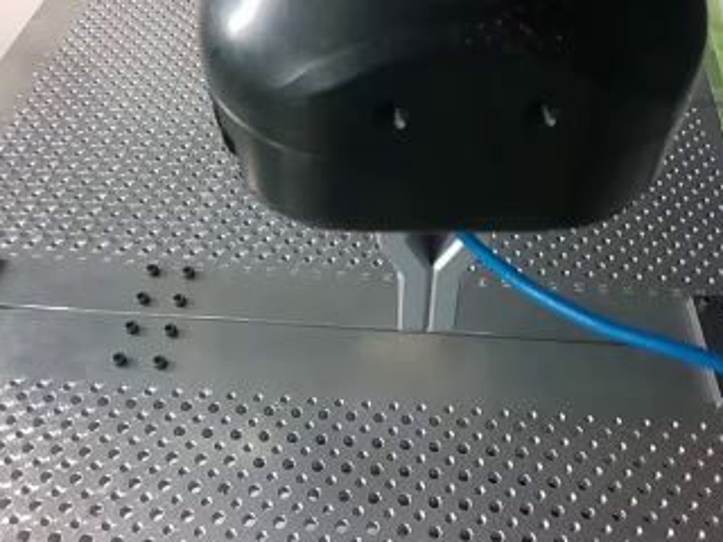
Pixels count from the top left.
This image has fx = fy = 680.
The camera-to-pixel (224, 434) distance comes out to 48.2 centimetres.
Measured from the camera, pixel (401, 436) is 48.1 centimetres away.
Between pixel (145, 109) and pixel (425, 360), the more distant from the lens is pixel (145, 109).
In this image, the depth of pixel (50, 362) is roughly 52.3 centimetres.
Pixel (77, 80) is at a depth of 76.8 centimetres.
